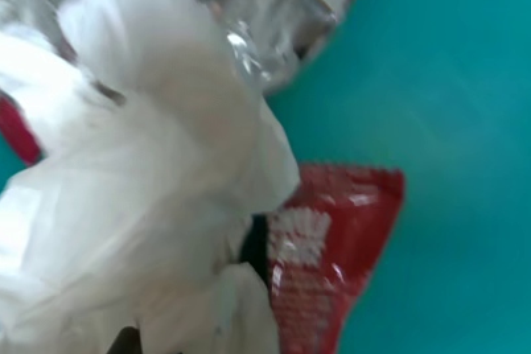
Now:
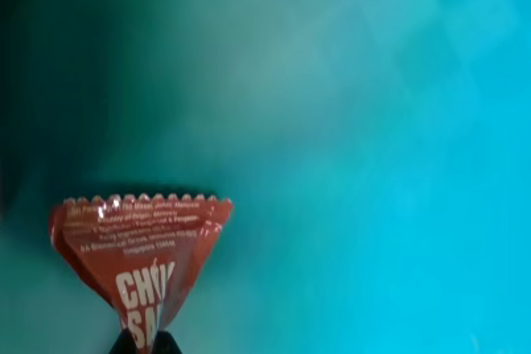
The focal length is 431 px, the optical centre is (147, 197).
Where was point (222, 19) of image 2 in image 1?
[409, 113]
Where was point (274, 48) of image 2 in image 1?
[457, 135]
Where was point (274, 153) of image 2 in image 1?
[460, 223]
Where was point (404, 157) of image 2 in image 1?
out of view
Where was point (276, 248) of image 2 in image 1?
[467, 313]
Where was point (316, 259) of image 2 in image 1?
[512, 328]
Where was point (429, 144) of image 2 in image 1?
out of view
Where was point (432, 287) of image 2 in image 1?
out of view
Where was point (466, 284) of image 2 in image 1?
out of view
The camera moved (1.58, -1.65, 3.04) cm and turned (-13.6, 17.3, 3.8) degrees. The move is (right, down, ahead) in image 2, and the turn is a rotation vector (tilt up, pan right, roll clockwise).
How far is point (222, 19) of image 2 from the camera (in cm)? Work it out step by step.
Match in image 1: (409, 113)
Lens distortion: small
With the camera's turn undone = (409, 113) rotated by (13.6, -17.3, -3.8) degrees = (258, 4)
Disparity in x = 258 − 222 = 36 px
Pixels from centre = 258 − 147 = 111 px
Depth = (focal length × move right − pixels from centre × move ahead) / disparity = (431 × 1.58 − 111 × 3.04) / 36 = (680.98 − 337.44) / 36 = 343.54 / 36 = 9.5 cm
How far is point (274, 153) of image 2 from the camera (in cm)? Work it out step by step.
Match in image 1: (460, 223)
Lens distortion: small
With the camera's turn undone = (460, 223) rotated by (13.6, -17.3, -3.8) degrees = (294, 109)
Disparity in y = 109 − 153 = -44 px
Pixels from centre = 109 − 197 = -88 px
Depth = (focal length × move down − pixels from centre × move ahead) / disparity = (431 × (-1.65) − (-88) × 3.04) / (-44) = (-711.15 − (-267.52)) / (-44) = -443.63 / (-44) = 10.1 cm
